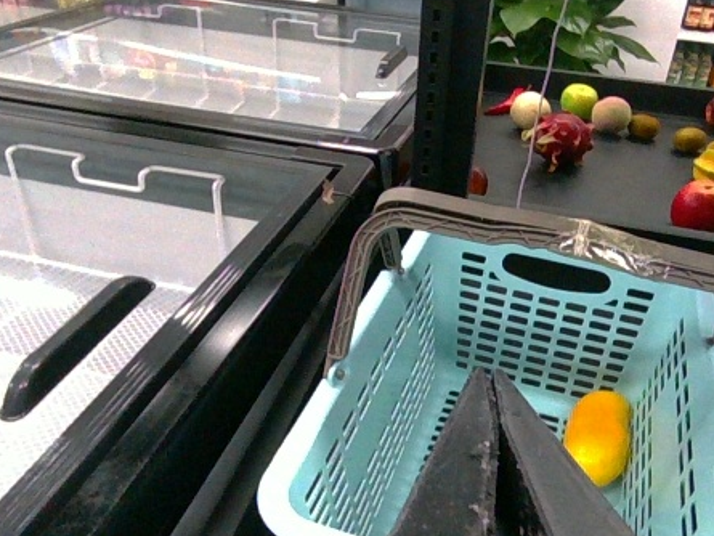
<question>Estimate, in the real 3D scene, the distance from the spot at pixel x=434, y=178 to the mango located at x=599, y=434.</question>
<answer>approx 412 millimeters</answer>
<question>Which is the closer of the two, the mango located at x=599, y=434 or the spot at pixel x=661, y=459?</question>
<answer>Pretty sure it's the spot at pixel x=661, y=459.</answer>
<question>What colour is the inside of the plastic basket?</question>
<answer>The inside of the basket is a pale blue-green.</answer>
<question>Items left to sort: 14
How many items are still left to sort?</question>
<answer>14 items</answer>
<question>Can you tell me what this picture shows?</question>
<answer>A gripper reaches over a plastic basket with a piece of fruit in it, beside glass-topped chest freezers and a dark surface with more fruit on it.</answer>
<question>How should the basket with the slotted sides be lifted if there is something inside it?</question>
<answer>Hold it by its handle and keep it level so that nothing rolls out.</answer>
